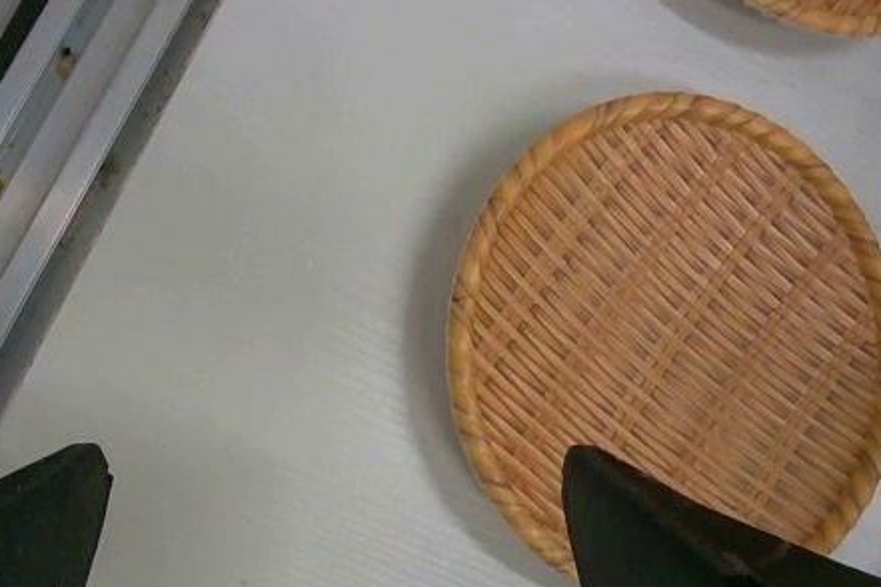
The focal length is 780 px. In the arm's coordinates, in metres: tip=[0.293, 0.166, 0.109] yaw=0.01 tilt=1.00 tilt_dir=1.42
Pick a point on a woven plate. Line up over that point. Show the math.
Woven plate: at (674, 302)
Where the gripper would land: (280, 458)
Error right in the image ≈ 0.135 m
Error up in the image ≈ 0.053 m
Image right, in the arm's axes = (cos(yaw), sin(yaw)) = (cos(0.01), sin(0.01)) = (1.000, 0.010)
Image up, in the arm's axes = (-sin(yaw), cos(yaw)) = (-0.010, 1.000)
Move = error right · image right + error up · image up = 0.135 · (1.000, 0.010) + 0.053 · (-0.010, 1.000) = (0.134, 0.054) m
New position = tip + move = (0.293, 0.166) + (0.134, 0.054) = (0.427, 0.220) m
Length of the move = √(0.134² + 0.054²) = 0.144 m
Lined up before moving (within 0.02 m)? 0.144 ≥ 0.02, so no
